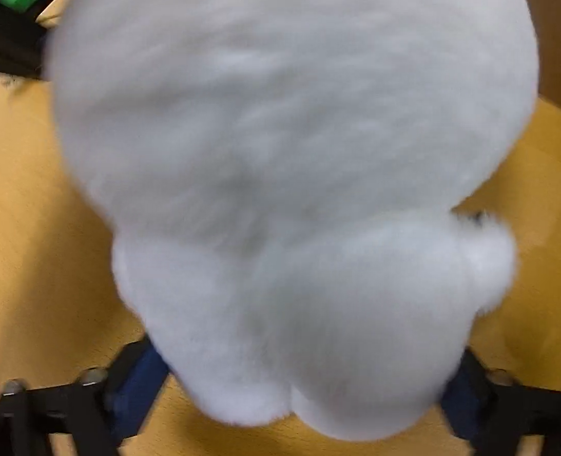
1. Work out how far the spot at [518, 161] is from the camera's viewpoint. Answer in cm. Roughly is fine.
14 cm.
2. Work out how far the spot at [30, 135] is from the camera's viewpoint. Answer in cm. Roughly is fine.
24 cm.
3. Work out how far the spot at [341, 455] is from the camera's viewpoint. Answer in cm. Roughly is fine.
12 cm.
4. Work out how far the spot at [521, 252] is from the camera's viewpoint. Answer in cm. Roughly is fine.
13 cm.
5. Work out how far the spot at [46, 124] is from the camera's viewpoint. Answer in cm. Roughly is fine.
24 cm.
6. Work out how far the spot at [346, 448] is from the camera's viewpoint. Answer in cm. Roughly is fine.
13 cm.
